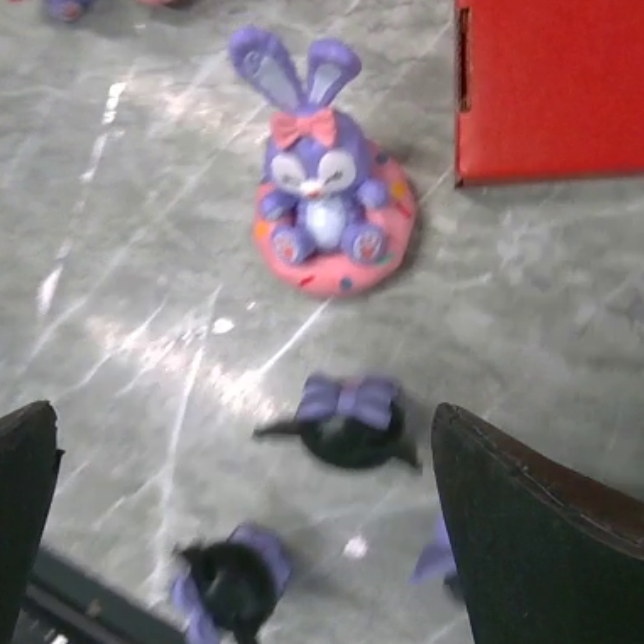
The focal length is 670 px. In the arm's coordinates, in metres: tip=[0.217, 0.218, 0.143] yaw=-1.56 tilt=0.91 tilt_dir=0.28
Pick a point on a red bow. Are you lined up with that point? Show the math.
Red bow: at (289, 129)
Spot straight below the gripper: (323, 392)
Offset right in the picture ≈ -0.011 m
Offset up in the picture ≈ 0.085 m
Picture right, in the arm's axes = (cos(yaw), sin(yaw)) = (cos(-1.56), sin(-1.56)) = (0.011, -1.000)
Picture up, in the arm's axes = (-sin(yaw), cos(yaw)) = (1.000, 0.011)
Move = offset right × picture right + offset up × picture up = -0.011 × (0.011, -1.000) + 0.085 × (1.000, 0.011) = (0.085, 0.012) m
Target = tip + move = (0.217, 0.218) + (0.085, 0.012) = (0.302, 0.230) m
Length of the move = √(0.085² + 0.012²) = 0.086 m
Lined up (within 0.02 m)? 0.086 ≥ 0.02, so no
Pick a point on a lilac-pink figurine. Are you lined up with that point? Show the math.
Lilac-pink figurine: at (333, 223)
Spot straight below the gripper: (323, 392)
Offset right in the picture ≈ -0.003 m
Offset up in the picture ≈ 0.058 m
Picture right, in the arm's axes = (cos(yaw), sin(yaw)) = (cos(-1.56), sin(-1.56)) = (0.011, -1.000)
Picture up, in the arm's axes = (-sin(yaw), cos(yaw)) = (1.000, 0.011)
Move = offset right × picture right + offset up × picture up = -0.003 × (0.011, -1.000) + 0.058 × (1.000, 0.011) = (0.058, 0.004) m
Target = tip + move = (0.217, 0.218) + (0.058, 0.004) = (0.275, 0.222) m
Length of the move = √(0.058² + 0.004²) = 0.058 m
Lined up (within 0.02 m)? 0.058 ≥ 0.02, so no
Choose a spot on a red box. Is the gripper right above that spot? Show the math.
Red box: at (616, 54)
Spot straight below the gripper: (323, 392)
Offset right in the picture ≈ 0.089 m
Offset up in the picture ≈ 0.108 m
Picture right, in the arm's axes = (cos(yaw), sin(yaw)) = (cos(-1.56), sin(-1.56)) = (0.011, -1.000)
Picture up, in the arm's axes = (-sin(yaw), cos(yaw)) = (1.000, 0.011)
Move = offset right × picture right + offset up × picture up = 0.089 × (0.011, -1.000) + 0.108 × (1.000, 0.011) = (0.109, -0.088) m
Target = tip + move = (0.217, 0.218) + (0.109, -0.088) = (0.326, 0.130) m
Length of the move = √(0.109² + (-0.088)²) = 0.140 m
Lined up (within 0.02 m)? 0.140 ≥ 0.02, so no
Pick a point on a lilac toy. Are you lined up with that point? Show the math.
Lilac toy: at (229, 587)
Spot straight below the gripper: (323, 392)
Offset right in the picture ≈ -0.039 m
Offset up in the picture ≈ -0.074 m
Picture right, in the arm's axes = (cos(yaw), sin(yaw)) = (cos(-1.56), sin(-1.56)) = (0.011, -1.000)
Picture up, in the arm's axes = (-sin(yaw), cos(yaw)) = (1.000, 0.011)
Move = offset right × picture right + offset up × picture up = -0.039 × (0.011, -1.000) + (-0.074) × (1.000, 0.011) = (-0.074, 0.038) m
Target = tip + move = (0.217, 0.218) + (-0.074, 0.038) = (0.143, 0.256) m
Length of the move = √((-0.074)² + 0.038²) = 0.083 m
Lined up (within 0.02 m)? 0.083 ≥ 0.02, so no
